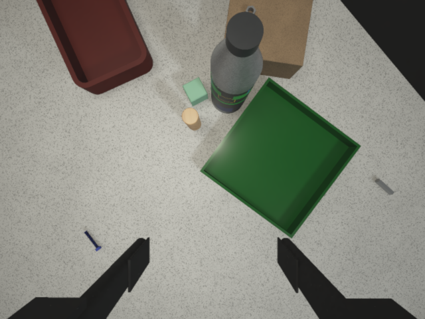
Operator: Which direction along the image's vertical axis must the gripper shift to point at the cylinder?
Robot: Up.
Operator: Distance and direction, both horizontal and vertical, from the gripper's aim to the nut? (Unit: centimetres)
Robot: 5.3 centimeters right, 27.2 centimeters up.
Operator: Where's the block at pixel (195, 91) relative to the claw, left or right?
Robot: Left.
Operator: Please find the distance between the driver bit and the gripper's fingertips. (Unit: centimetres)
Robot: About 35.7 centimeters.
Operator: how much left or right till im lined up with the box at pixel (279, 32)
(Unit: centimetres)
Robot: 9.5 centimeters right.
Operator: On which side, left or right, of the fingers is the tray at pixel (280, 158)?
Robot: Right.
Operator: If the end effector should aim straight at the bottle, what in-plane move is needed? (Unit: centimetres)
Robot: 2.1 centimeters right, 14.7 centimeters up.
